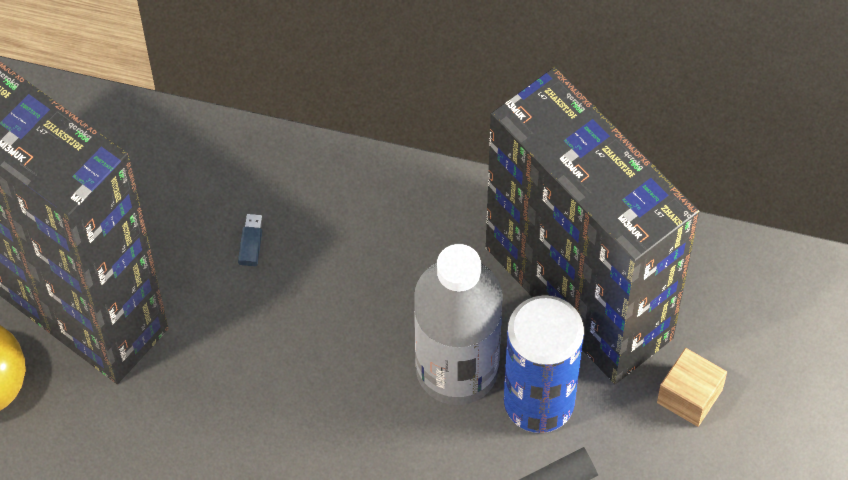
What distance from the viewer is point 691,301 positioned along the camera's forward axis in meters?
1.89

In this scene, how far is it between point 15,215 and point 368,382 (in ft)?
1.03

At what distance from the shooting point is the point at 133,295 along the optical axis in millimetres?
1783

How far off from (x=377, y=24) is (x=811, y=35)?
422 mm

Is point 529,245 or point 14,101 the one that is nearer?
point 14,101

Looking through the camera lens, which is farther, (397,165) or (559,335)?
(397,165)

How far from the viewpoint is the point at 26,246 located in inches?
68.35

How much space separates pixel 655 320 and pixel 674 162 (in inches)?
25.61

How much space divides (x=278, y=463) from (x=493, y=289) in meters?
0.22

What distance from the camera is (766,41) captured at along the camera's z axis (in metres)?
2.20

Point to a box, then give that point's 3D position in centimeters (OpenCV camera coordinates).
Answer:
[587,221], at (11.2, -1.3, 169.7)

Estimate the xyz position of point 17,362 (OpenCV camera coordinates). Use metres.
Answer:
(-0.298, 0.090, 1.815)

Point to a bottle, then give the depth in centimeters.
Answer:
(457, 327), 173.7 centimeters

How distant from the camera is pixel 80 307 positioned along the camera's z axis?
1.76m

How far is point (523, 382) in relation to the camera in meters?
1.76

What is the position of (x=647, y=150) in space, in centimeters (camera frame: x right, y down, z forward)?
(21.9, -8.8, 242.9)

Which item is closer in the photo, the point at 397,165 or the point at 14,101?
the point at 14,101

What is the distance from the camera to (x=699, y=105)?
7.644ft

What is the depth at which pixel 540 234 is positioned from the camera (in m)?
1.79
